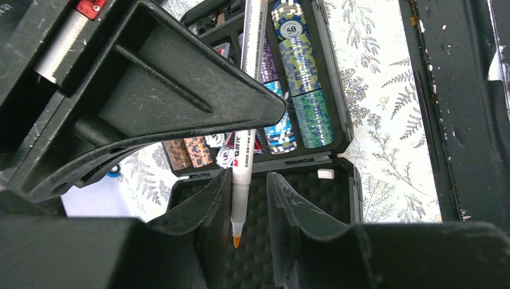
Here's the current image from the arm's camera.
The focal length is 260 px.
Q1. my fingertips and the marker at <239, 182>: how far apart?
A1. 1.8 cm

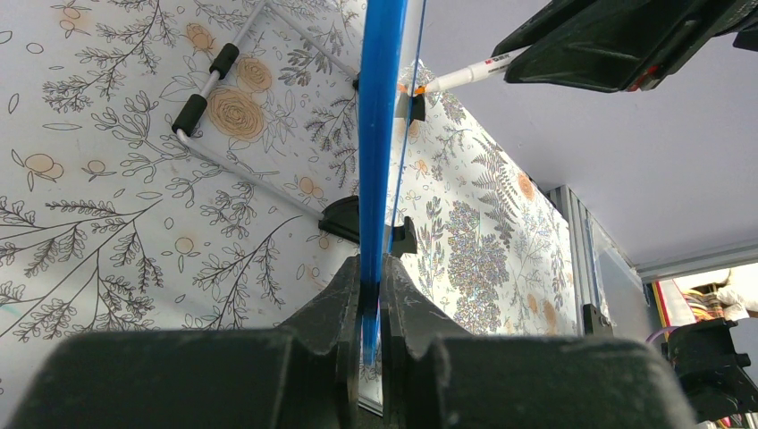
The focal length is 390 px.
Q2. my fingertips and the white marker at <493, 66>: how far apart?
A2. 14.5 cm

